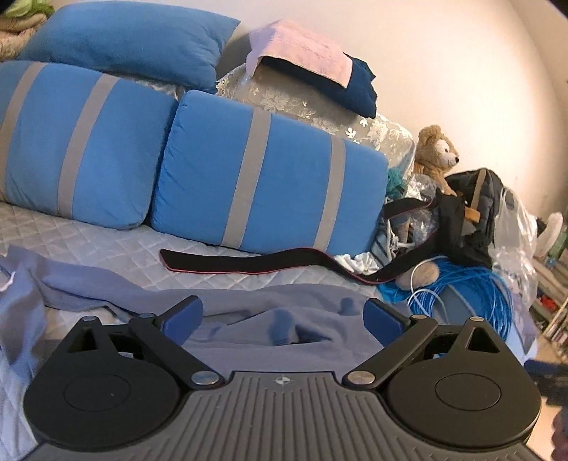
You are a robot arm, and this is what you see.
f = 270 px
<question>Compare the depth of the surface at [378, 135] and the periwinkle-blue fabric garment near [248, 319]. Which is farther?</question>
<answer>the surface at [378, 135]</answer>
<question>Compare the depth of the surface at [292, 353] and the surface at [268, 196]. Which is farther?</question>
<answer>the surface at [268, 196]</answer>
<question>Compare the depth of the surface at [409, 156] and the surface at [175, 198]. Which is farther?</question>
<answer>the surface at [409, 156]</answer>
